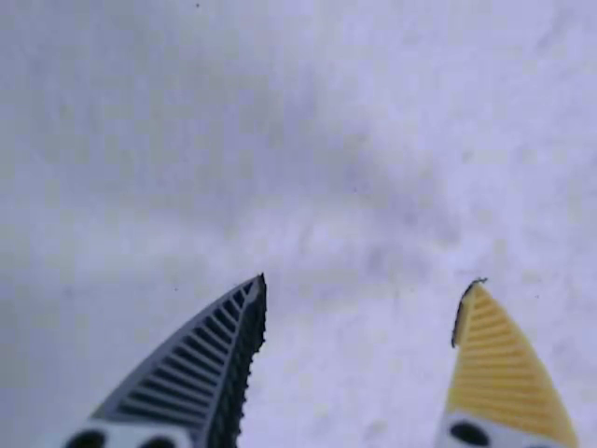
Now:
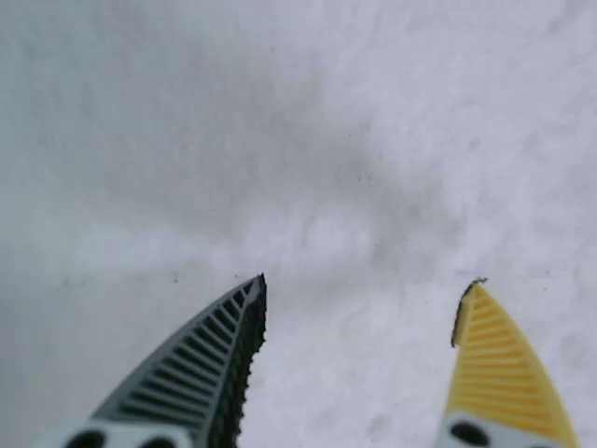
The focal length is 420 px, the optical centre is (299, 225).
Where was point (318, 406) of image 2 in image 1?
[316, 409]
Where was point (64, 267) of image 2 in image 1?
[67, 270]
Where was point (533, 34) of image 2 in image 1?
[526, 42]
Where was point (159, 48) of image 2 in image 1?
[161, 56]
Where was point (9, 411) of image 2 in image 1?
[10, 413]
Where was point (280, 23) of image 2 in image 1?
[279, 32]
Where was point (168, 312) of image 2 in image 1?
[168, 314]
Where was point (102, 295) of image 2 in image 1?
[103, 297]
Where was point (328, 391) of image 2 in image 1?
[327, 394]
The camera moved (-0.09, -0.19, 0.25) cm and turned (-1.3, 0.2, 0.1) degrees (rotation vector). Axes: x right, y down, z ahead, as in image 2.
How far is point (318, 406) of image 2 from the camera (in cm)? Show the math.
Same point in image 1: (316, 409)
Lens distortion: small
Without the rotation = (316, 409) rotated by (1.3, -0.2, -0.1) degrees = (315, 398)
Parallax in y = 398 - 406 = -8 px, too small to triangulate
Depth ≈ 15.7 cm
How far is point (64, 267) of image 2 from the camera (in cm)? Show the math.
Same point in image 1: (67, 270)
Lens distortion: small
Without the rotation = (67, 270) rotated by (1.3, -0.2, -0.1) degrees = (66, 261)
Parallax in y = 261 - 267 = -6 px, too small to triangulate
Depth ≈ 14.2 cm
